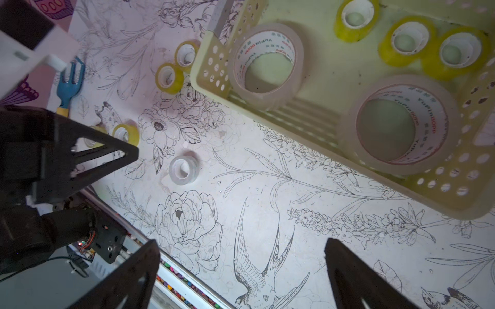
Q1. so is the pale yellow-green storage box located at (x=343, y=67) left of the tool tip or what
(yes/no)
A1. no

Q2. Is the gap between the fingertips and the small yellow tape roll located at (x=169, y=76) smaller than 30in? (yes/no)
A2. yes

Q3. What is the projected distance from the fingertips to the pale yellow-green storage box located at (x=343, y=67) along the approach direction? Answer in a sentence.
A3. Counting only the direction the gripper points, the pale yellow-green storage box located at (x=343, y=67) is ahead of the jaw tips by 7.7in.

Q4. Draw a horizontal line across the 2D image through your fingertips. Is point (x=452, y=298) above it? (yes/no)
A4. No.

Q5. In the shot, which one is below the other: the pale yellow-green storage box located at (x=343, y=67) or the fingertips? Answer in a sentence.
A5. The fingertips appear below the pale yellow-green storage box located at (x=343, y=67) in the shot.

